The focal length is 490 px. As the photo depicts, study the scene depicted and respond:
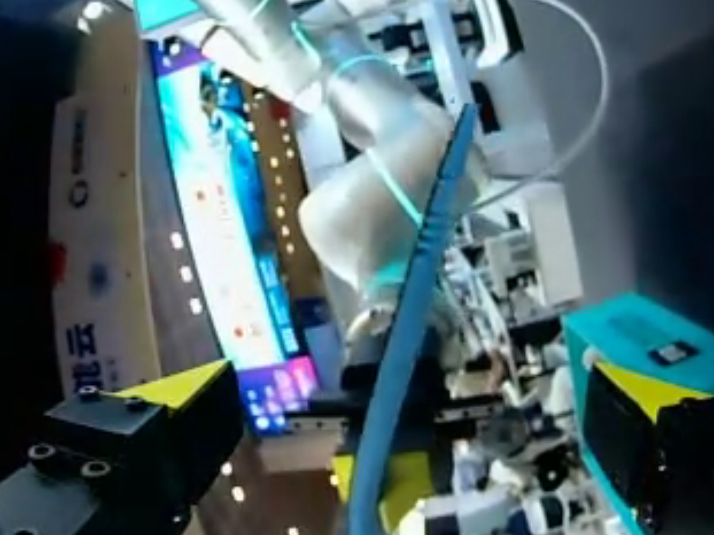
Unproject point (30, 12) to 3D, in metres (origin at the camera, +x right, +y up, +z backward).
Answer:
(-3.611, 2.473, -3.803)

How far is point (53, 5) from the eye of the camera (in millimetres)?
3828

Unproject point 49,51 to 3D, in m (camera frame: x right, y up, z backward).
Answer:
(-3.858, 2.392, -4.635)

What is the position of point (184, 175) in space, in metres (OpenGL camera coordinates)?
(-2.440, 1.210, -6.456)

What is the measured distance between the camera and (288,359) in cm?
703.2

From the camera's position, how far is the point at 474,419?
0.278 meters

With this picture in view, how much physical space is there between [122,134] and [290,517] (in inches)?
238.42

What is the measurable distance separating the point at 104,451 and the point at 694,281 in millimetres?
646

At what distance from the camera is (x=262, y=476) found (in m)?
6.898

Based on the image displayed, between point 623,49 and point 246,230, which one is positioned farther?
point 246,230

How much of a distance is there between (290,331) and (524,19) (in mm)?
6329

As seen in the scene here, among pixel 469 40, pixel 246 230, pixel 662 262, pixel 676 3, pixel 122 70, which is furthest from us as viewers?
pixel 246 230

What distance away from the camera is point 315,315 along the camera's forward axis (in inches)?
268.97

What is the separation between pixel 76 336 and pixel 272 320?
283.2cm

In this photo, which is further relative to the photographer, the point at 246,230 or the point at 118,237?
the point at 246,230

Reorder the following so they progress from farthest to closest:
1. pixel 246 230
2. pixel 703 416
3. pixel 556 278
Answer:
pixel 246 230 → pixel 556 278 → pixel 703 416

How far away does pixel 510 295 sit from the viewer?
3.071 m

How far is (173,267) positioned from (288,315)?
1.766 m

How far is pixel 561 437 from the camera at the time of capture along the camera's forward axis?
9.674 ft

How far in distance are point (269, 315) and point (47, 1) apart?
4977 mm

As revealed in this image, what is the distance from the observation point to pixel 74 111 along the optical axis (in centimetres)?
529.1

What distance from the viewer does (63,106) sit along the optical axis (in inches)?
209.71

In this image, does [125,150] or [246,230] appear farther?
[246,230]
